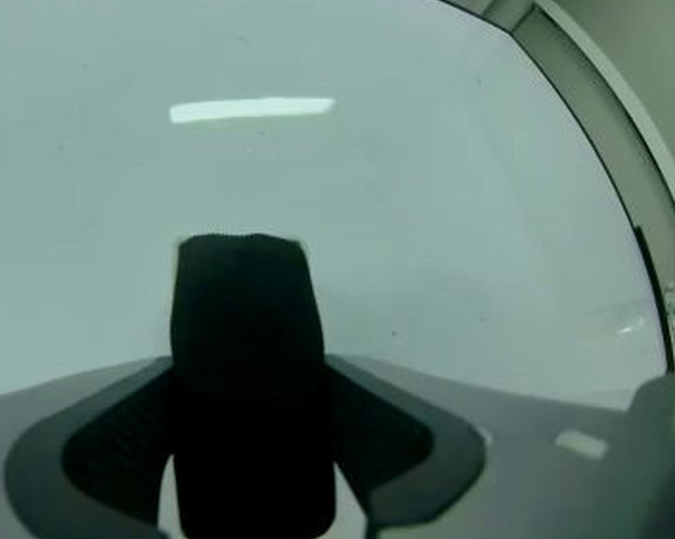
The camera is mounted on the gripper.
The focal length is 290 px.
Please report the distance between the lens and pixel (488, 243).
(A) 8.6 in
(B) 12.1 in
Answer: (A) 8.6 in
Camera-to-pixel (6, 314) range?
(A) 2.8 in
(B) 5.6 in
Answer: (A) 2.8 in
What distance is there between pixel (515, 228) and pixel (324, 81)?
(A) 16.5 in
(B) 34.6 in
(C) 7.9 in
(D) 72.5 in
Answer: (C) 7.9 in
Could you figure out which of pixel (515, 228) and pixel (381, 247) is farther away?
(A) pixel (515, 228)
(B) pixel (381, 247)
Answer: (A) pixel (515, 228)
